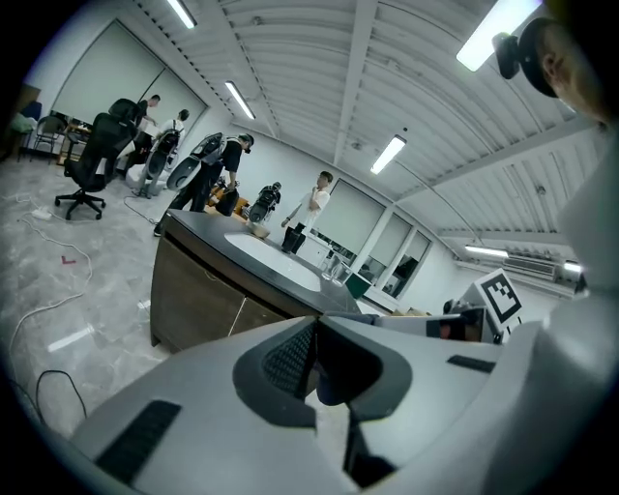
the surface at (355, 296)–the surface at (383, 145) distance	131 inches
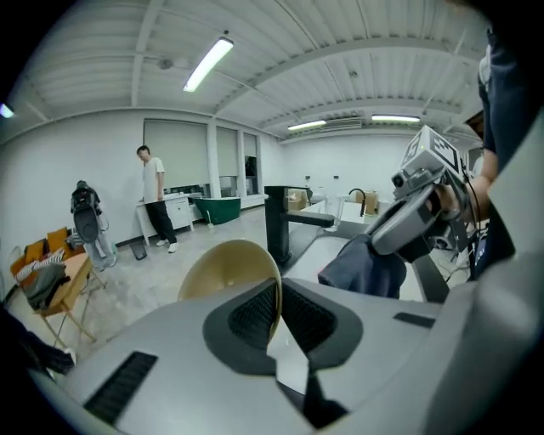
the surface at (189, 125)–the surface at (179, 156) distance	34 inches
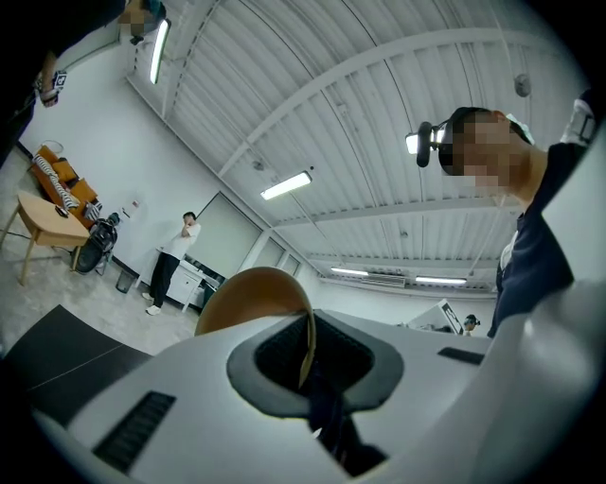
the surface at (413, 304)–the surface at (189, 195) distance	255 inches
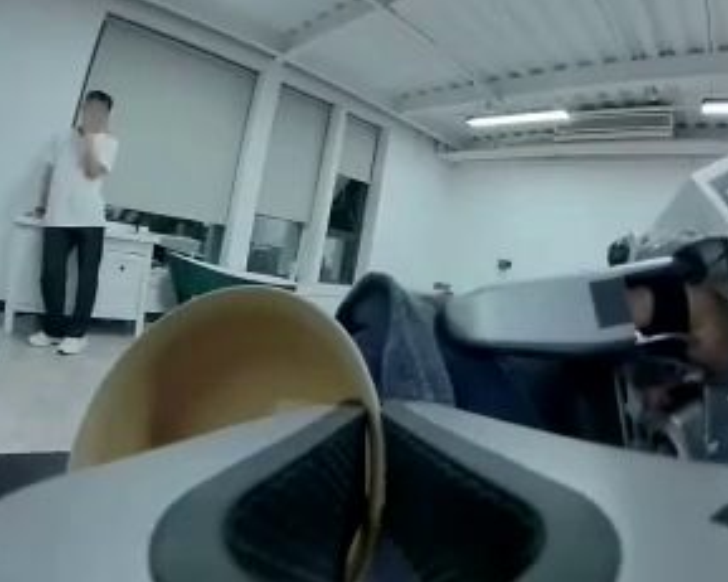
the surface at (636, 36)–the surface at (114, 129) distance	172 inches
